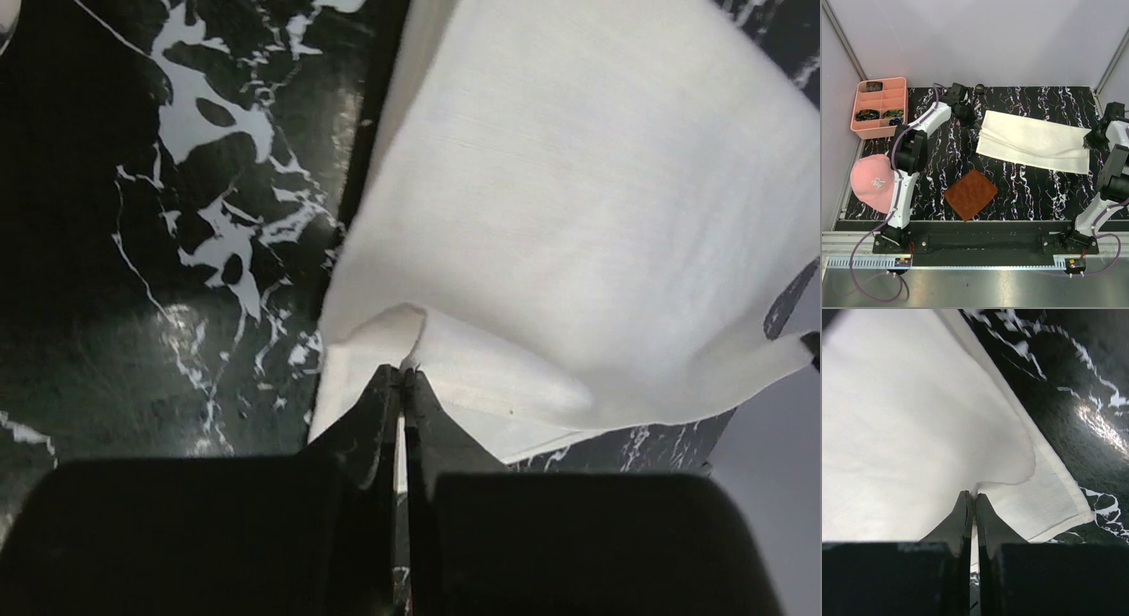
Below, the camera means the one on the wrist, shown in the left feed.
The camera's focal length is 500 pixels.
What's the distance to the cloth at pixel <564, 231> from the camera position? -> That's 22.6 centimetres.
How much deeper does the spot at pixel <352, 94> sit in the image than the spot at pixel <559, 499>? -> It's 10.6 centimetres deeper.
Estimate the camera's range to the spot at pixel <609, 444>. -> Somewhere near 40.9 centimetres.
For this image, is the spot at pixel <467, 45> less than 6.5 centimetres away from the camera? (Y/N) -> N
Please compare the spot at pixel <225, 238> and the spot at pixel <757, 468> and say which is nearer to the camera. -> The spot at pixel <225, 238> is in front.
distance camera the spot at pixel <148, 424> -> Approximately 15.2 centimetres.
